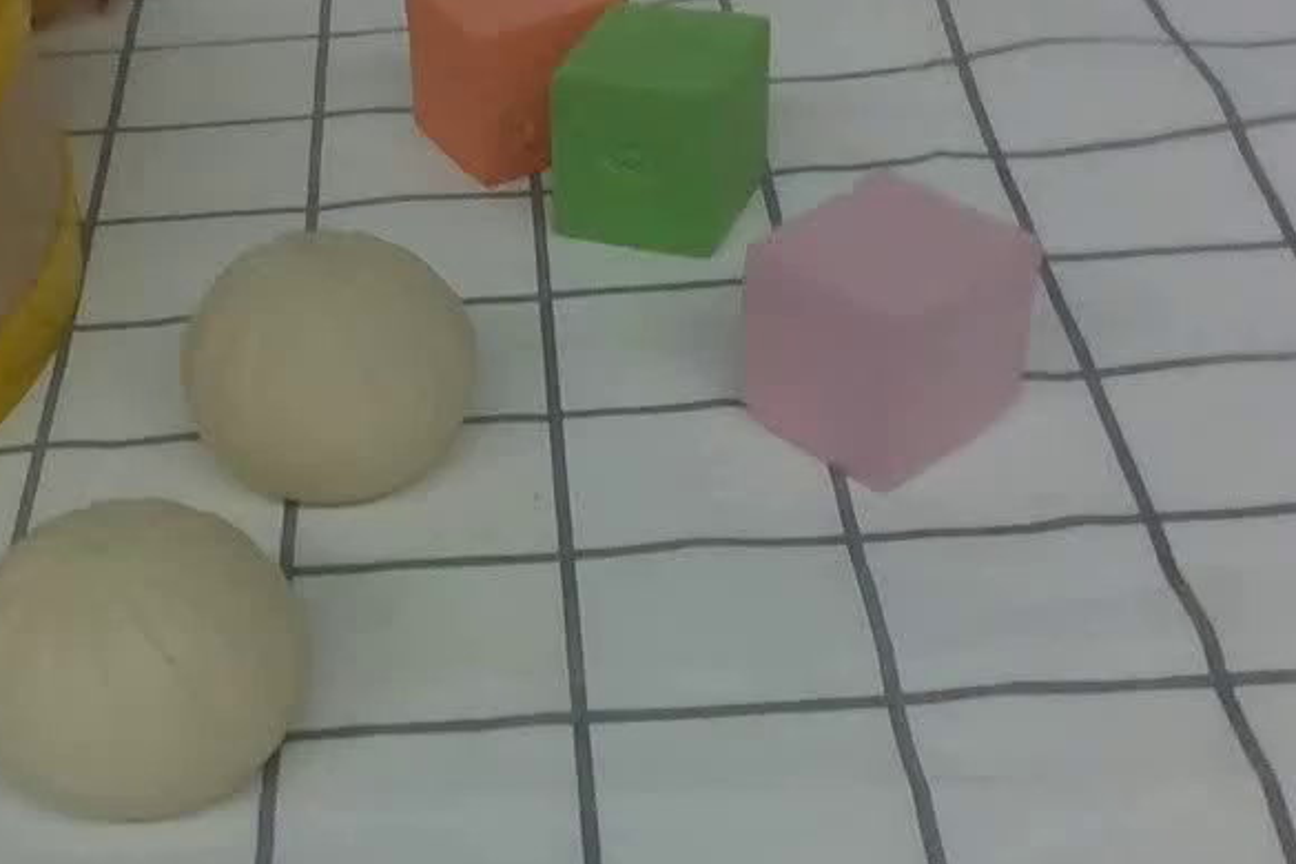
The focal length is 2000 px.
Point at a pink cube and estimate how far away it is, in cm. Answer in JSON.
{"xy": [891, 324], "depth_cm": 32.1}
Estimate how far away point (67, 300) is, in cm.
39.7
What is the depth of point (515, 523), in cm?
32.8
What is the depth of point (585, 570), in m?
0.32
